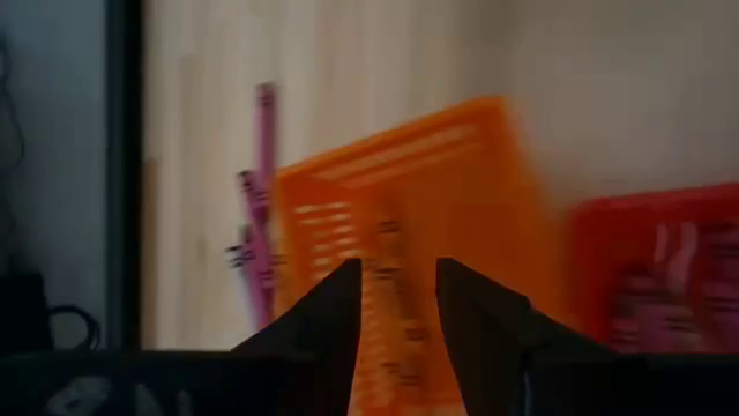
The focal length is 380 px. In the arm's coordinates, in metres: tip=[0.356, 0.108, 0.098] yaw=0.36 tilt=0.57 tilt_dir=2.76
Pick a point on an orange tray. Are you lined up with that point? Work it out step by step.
Orange tray: at (463, 184)
Going straight down, the gripper lands at: (470, 251)
Offset right in the picture ≈ -0.003 m
Offset up in the picture ≈ 0.035 m
Picture right, in the arm's axes = (cos(yaw), sin(yaw)) = (cos(0.36), sin(0.36)) = (0.936, 0.352)
Picture up, in the arm's axes = (-sin(yaw), cos(yaw)) = (-0.352, 0.936)
Move = offset right · picture right + offset up · picture up = -0.003 · (0.936, 0.352) + 0.035 · (-0.352, 0.936) = (-0.015, 0.032) m
Target = tip + move = (0.356, 0.108) + (-0.015, 0.032) = (0.341, 0.140) m
Length of the move = √((-0.015)² + 0.032²) = 0.035 m
Lined up (within 0.02 m)? 0.035 ≥ 0.02, so no
